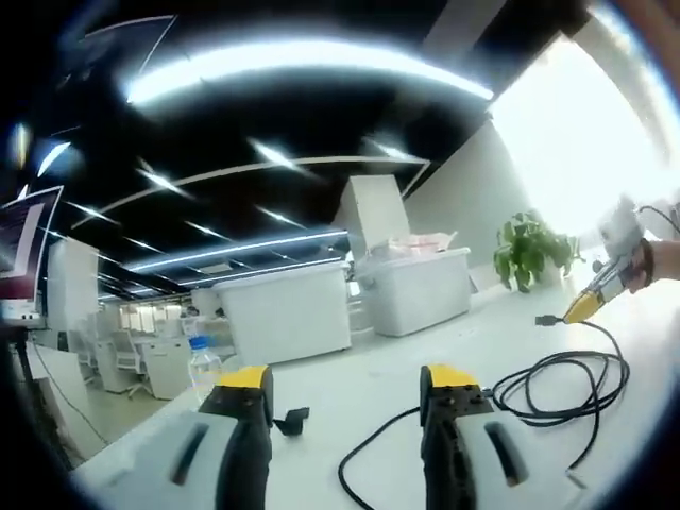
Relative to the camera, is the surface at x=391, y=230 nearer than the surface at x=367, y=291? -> No
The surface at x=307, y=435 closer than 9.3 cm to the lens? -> No
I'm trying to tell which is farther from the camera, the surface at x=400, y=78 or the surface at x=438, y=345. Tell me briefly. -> I think the surface at x=400, y=78.
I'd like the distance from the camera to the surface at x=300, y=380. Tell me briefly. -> Around 44.0 cm.
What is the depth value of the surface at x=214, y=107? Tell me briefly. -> The surface at x=214, y=107 sits about 161.8 cm away.
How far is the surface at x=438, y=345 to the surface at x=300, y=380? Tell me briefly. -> Estimated: 33.1 cm.
